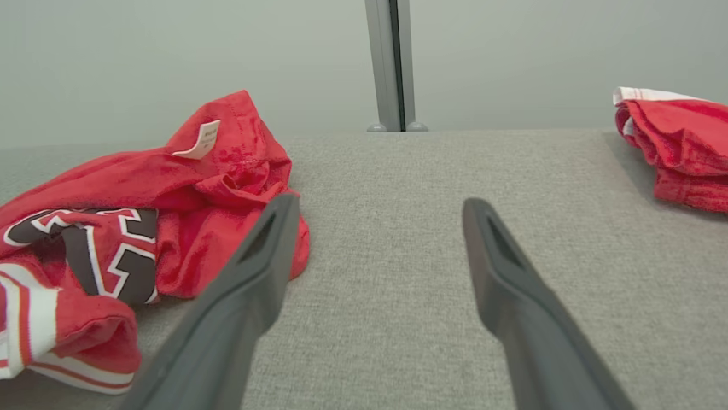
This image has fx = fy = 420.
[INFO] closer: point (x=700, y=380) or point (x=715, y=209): point (x=700, y=380)
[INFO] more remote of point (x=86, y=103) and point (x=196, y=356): point (x=86, y=103)
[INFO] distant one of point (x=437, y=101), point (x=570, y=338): point (x=437, y=101)
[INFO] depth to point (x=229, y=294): 3.0 inches
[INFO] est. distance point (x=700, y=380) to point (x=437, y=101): 22.0 inches
